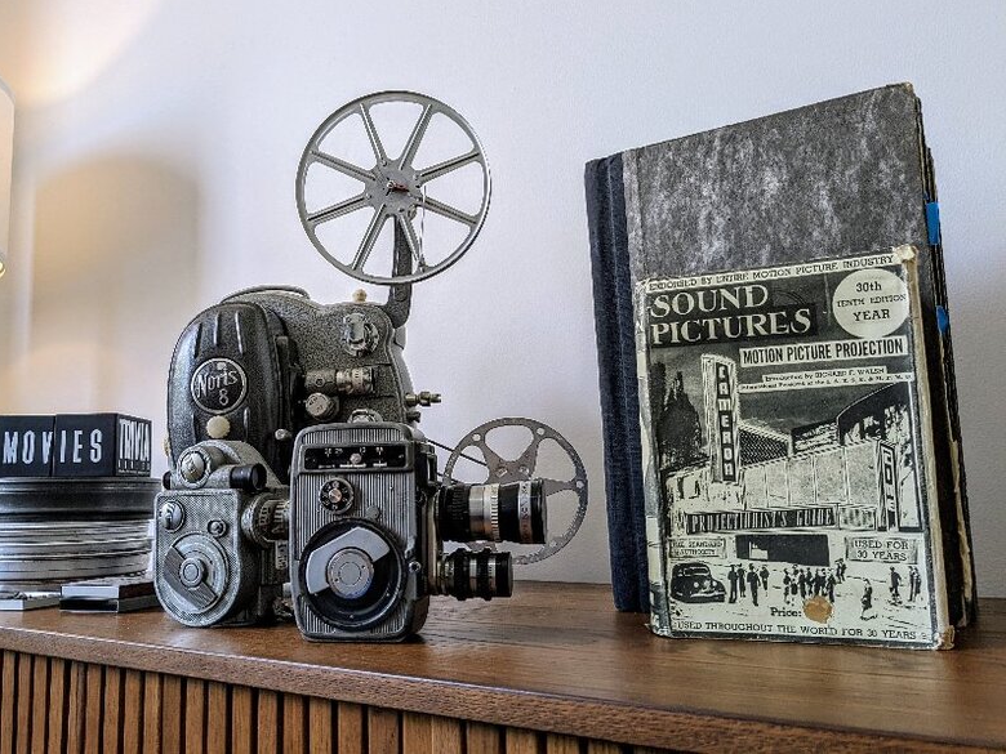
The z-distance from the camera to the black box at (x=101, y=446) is 0.836m.
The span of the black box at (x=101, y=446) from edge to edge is 0.041m.
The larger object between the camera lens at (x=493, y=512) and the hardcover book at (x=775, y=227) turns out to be the hardcover book.
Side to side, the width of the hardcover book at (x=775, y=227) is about 0.173m.
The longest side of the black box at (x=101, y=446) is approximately 0.064m.
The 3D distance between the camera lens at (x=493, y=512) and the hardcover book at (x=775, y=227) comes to 0.204m.
